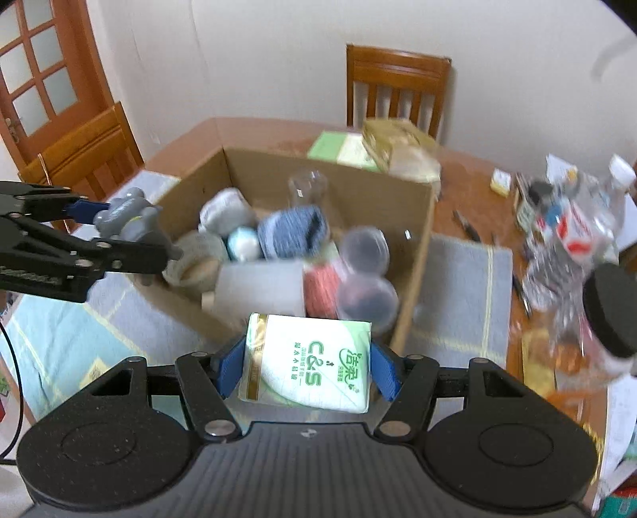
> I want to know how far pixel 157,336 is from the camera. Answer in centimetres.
Depth: 31 cm.
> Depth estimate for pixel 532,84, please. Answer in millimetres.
Roughly 667 mm.
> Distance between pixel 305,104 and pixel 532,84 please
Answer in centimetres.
Estimated: 96 cm.
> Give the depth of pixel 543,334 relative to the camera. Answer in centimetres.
Pixel 543,334 sits about 25 cm away.
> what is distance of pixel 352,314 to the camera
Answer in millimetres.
Estimated at 236 mm.
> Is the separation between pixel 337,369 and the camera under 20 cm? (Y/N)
Y.
